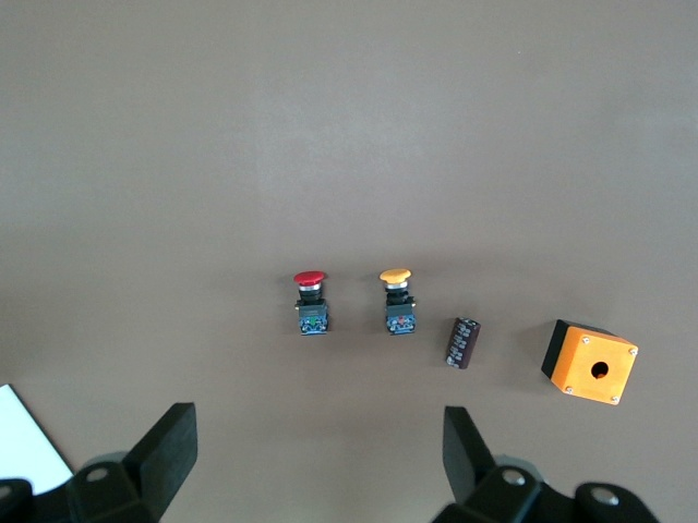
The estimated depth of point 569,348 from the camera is 20.3 inches.
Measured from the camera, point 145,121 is 20.8 inches away.
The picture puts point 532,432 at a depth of 23.1 inches.
